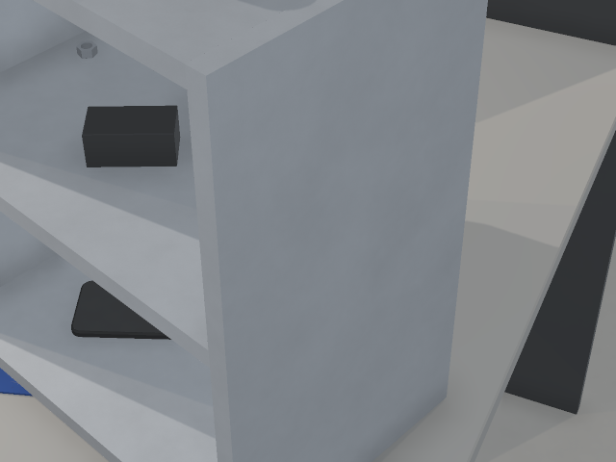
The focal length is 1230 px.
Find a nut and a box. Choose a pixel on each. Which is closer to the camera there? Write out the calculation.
Nut: pixel (87, 49), depth ≈ 110.3 cm
Box: pixel (131, 136), depth ≈ 96.6 cm
Compare the depths: 96.6 < 110.3
Closer: box
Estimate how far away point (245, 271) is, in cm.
79.0
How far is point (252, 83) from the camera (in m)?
0.705
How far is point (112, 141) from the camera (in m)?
0.969
